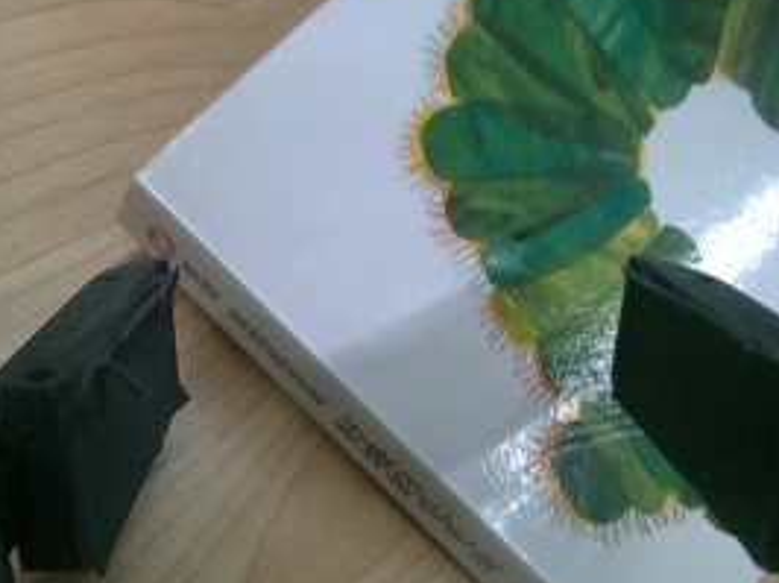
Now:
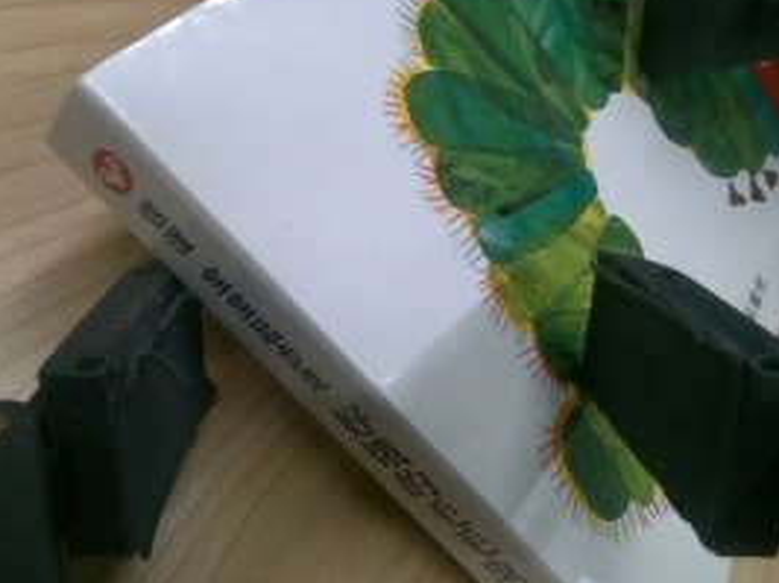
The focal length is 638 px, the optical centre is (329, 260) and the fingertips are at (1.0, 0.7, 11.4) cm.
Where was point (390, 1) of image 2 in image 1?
[419, 38]
